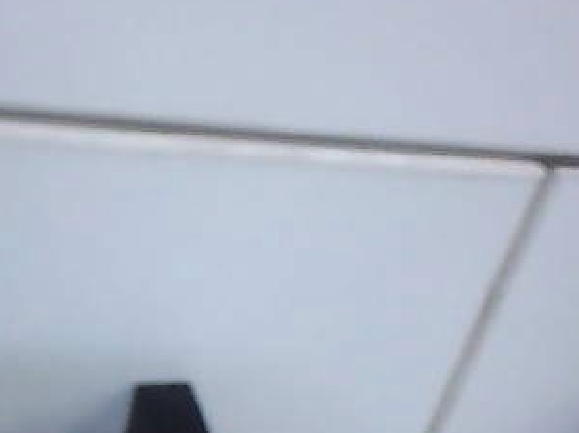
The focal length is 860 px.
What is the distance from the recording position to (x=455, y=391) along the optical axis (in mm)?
112

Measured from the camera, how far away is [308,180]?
0.295 feet

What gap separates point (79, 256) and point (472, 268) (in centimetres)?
4.6

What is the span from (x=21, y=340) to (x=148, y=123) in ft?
0.087

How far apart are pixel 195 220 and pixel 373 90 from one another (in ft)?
0.071

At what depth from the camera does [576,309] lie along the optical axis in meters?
0.112

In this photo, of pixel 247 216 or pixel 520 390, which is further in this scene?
pixel 520 390

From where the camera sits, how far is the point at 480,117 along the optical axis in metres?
0.094

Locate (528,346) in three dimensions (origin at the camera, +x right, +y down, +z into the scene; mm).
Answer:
(30, 17, 112)

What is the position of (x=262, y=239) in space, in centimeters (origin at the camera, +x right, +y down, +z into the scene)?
(-0.3, 0.2, 9.2)

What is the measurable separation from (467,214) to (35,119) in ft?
0.157

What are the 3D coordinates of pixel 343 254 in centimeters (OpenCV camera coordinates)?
(0.6, 0.4, 9.6)

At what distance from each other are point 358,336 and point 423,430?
0.067 ft

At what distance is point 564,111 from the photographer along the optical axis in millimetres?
97

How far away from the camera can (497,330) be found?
0.358ft

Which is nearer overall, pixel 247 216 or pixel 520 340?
pixel 247 216

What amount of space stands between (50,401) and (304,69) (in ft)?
0.147

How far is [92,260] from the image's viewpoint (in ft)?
0.283

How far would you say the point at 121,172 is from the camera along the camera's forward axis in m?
0.083

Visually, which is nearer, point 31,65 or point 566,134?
point 31,65

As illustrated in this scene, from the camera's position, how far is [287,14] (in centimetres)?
8.2
